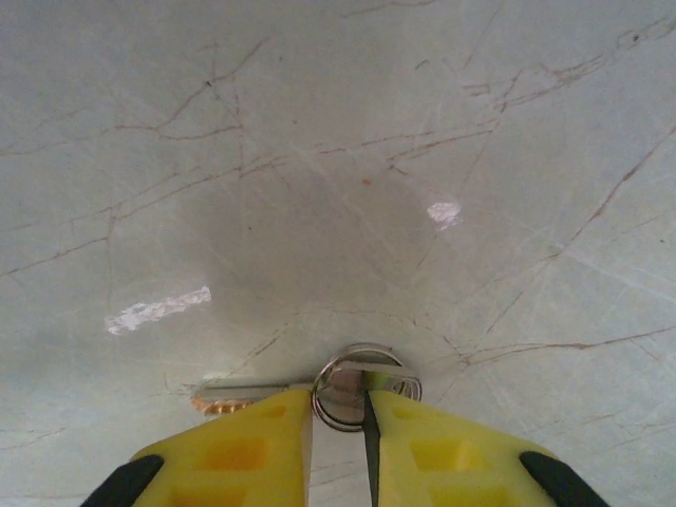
In the real scene, the point at (x=345, y=102) and the point at (x=16, y=205) are separated by 6.1 centimeters, point to point.
The real-world distance between the point at (x=30, y=320) and the point at (x=429, y=338) is approximately 8.4 centimeters.
Of the point at (x=345, y=102) and the point at (x=429, y=338), the more distant from the viewpoint is the point at (x=429, y=338).
The segment joining the point at (x=53, y=358) and the point at (x=605, y=346) has a length of 12.6 centimeters.
